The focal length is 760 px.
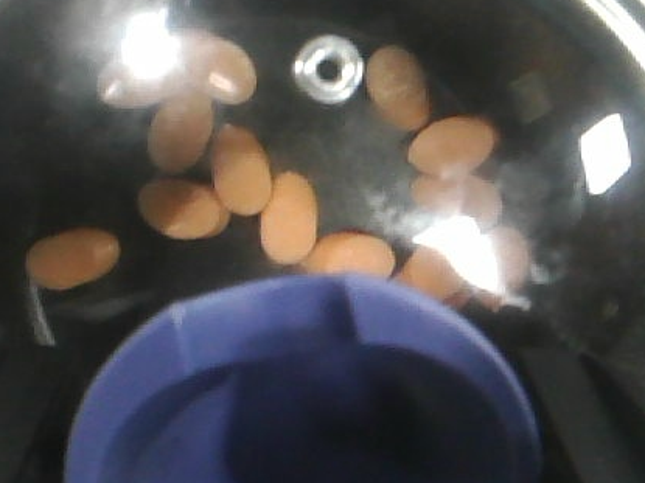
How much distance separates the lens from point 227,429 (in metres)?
0.097

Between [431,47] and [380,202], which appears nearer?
[431,47]

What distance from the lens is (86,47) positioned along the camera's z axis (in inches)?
7.53

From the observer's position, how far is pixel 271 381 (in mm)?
96

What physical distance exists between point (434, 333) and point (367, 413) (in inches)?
0.58

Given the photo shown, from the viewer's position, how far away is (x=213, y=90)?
0.697ft

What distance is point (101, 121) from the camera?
0.690 feet

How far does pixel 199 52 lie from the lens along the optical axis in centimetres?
20.8

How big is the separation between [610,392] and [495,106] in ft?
0.433

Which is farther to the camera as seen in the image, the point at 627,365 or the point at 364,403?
the point at 627,365

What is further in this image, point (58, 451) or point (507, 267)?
point (507, 267)

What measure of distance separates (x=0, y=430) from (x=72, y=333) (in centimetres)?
14.8

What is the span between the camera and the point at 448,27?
0.591 ft

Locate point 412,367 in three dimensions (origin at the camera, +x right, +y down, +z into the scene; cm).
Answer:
(1.1, 1.5, 9.4)

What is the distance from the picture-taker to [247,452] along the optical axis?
98mm

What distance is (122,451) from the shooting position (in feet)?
0.300

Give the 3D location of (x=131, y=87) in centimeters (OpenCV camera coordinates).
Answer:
(-5.3, -4.3, 20.8)

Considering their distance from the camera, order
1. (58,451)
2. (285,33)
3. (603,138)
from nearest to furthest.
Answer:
(58,451) < (603,138) < (285,33)

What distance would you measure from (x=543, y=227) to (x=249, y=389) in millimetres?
154

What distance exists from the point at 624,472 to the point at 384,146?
0.479 ft

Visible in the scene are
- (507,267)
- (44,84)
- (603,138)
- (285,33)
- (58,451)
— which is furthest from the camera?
(507,267)

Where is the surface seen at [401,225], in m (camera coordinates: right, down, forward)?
(0.023, -0.005, 0.228)

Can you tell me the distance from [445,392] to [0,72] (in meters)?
0.102
